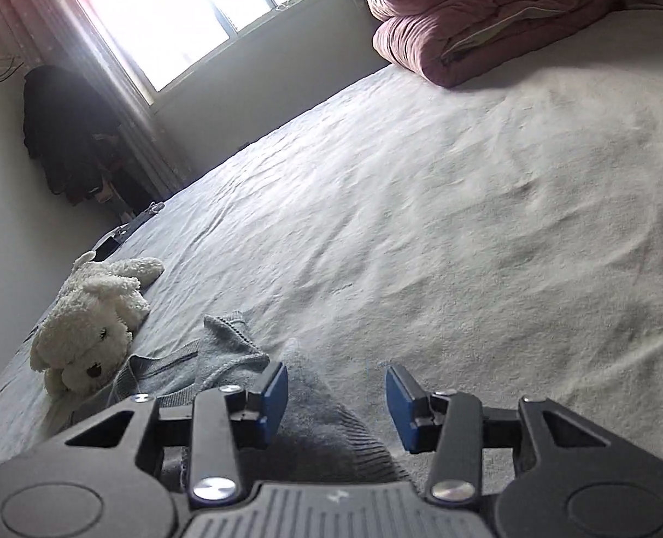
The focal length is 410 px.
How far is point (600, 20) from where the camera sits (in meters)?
0.51

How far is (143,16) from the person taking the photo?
6.852 ft

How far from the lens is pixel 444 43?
59.0cm

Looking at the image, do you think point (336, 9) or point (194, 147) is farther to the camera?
point (194, 147)

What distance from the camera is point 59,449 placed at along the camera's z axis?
2.29 inches

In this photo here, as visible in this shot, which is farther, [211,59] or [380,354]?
[211,59]

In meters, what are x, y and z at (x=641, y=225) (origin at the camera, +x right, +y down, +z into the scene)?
(0.180, -0.026, 0.185)

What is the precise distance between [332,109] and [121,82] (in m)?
1.87

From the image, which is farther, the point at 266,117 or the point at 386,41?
the point at 266,117

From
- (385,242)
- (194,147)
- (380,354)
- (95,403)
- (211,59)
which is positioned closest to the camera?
(380,354)

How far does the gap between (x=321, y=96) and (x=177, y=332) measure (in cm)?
210.4

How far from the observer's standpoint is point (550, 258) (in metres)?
0.21

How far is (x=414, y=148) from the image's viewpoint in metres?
0.46

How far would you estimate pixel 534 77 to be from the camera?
0.45m

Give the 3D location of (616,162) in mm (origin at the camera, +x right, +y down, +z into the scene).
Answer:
(207, -78, 236)

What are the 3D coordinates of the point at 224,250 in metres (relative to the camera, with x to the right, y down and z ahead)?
(-0.147, -0.026, 0.549)

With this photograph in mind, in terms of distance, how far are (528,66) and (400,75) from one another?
1.531 ft

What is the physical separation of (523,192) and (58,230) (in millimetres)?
2512

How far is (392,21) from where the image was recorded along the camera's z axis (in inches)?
30.79

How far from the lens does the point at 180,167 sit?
2.41m

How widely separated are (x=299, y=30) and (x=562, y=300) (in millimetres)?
2329

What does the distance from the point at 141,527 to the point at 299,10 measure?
245.6 centimetres

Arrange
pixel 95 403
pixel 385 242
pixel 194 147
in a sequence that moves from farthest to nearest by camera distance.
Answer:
pixel 194 147
pixel 95 403
pixel 385 242
